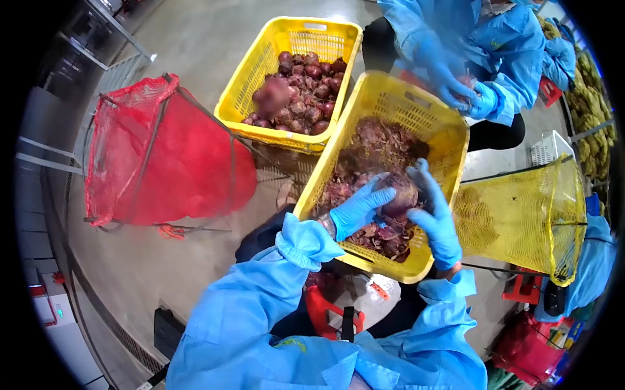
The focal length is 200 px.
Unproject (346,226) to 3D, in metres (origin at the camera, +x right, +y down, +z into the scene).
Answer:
(0.047, 0.059, 0.331)

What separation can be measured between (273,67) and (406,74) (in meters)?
0.643

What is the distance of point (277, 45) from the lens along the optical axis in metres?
0.773

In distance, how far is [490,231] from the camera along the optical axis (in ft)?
1.290

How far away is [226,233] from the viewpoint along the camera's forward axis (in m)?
0.828

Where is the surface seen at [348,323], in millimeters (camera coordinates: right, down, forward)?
(82, 361, 454)

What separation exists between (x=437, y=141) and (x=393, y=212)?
1.994ft

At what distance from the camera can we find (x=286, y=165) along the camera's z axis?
0.862m

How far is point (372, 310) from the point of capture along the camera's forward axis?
2.517ft

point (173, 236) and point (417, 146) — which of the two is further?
point (417, 146)

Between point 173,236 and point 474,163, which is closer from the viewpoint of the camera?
point 173,236

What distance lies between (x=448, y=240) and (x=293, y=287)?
276mm

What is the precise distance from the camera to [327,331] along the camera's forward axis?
51.2cm

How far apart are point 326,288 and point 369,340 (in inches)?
15.16

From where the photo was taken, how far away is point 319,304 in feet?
2.150

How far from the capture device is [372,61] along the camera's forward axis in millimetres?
556

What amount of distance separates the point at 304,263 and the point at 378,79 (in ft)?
2.012

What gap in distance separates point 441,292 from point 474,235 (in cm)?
33.1

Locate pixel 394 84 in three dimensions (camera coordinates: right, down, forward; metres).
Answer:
(0.256, -0.357, 0.570)

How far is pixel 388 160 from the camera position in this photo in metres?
0.816
